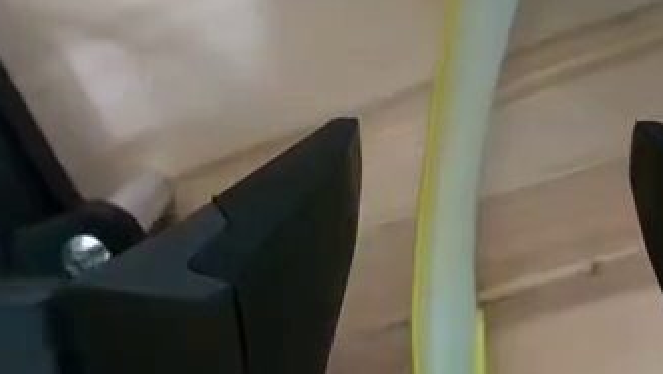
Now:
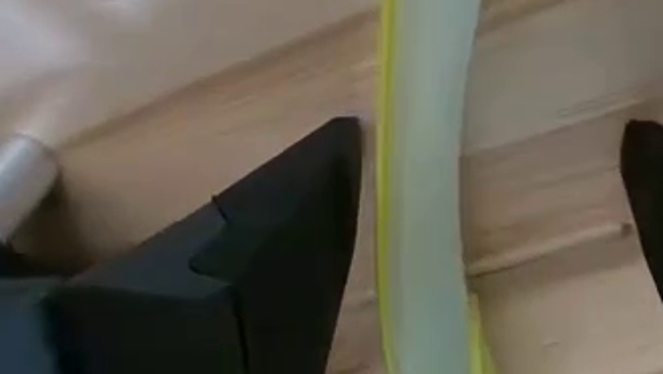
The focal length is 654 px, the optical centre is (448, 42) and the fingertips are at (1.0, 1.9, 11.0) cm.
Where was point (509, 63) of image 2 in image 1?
[512, 129]
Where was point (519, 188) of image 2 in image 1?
[516, 229]
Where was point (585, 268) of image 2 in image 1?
[560, 303]
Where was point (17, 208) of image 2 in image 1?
[144, 221]
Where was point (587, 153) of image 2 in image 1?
[563, 203]
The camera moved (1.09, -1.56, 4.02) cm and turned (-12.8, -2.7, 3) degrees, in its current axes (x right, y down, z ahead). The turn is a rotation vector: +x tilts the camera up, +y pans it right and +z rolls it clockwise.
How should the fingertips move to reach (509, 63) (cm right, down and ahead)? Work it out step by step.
In image 1: (512, 129)
Lens distortion: small
Corrected for the turn = (512, 129) rotated by (12.8, 2.7, -3) degrees = (544, -22)
Parallax in y = -22 - 63 = -85 px
Pixels from centre = -22 - 42 = -64 px
Depth = (focal length × move down - pixels from centre × move ahead) / parallax = (654 × (-1.56) - (-64) × 4.02) / (-85) = (-1020.24 - (-257.28)) / (-85) = -762.96 / (-85) = 9.0 cm
Right of the camera = (x - centre x) × depth / focal length = (509 - 448) × 9.0 / 654 = 0.8 cm
Down from the camera = (y - centre y) × depth / focal length = (63 - 42) × 9.0 / 654 = 0.3 cm
From the fingertips = (right, down, depth) - fingertips = (0.8, 0.3, 9.0) - (1.0, 1.9, 11.0) = (-0.2, -1.6, -2.0) cm
Between the fingers? no
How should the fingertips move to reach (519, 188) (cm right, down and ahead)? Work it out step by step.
In image 1: (516, 229)
Lens distortion: small
Corrected for the turn = (516, 229) rotated by (12.8, 2.7, -3) degrees = (550, 74)
Parallax in y = 74 - 188 = -114 px
Pixels from centre = 74 - 42 = 32 px
Depth = (focal length × move down - pixels from centre × move ahead) / parallax = (654 × (-1.56) - 32 × 4.02) / (-114) = (-1020.24 - 128.64) / (-114) = -1148.88 / (-114) = 10.1 cm
Right of the camera = (x - centre x) × depth / focal length = (519 - 448) × 10.1 / 654 = 1.1 cm
Down from the camera = (y - centre y) × depth / focal length = (188 - 42) × 10.1 / 654 = 2.3 cm
From the fingertips = (right, down, depth) - fingertips = (1.1, 2.3, 10.1) - (1.0, 1.9, 11.0) = (0.1, 0.4, -0.9) cm
Between the fingers? yes
